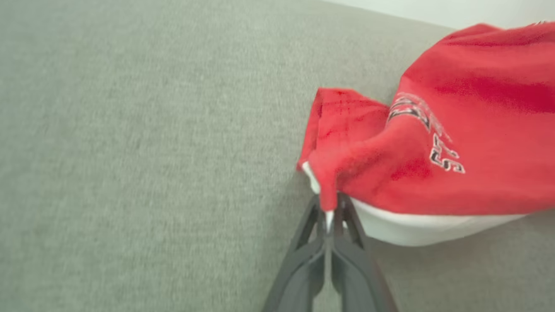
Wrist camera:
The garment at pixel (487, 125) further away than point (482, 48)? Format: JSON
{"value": false}
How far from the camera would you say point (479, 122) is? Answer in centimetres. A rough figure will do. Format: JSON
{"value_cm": 19}
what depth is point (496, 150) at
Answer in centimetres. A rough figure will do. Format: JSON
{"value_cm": 17}
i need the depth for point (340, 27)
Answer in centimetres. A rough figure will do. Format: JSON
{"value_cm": 34}
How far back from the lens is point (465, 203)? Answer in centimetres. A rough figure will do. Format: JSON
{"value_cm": 13}
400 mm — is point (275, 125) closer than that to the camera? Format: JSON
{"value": true}
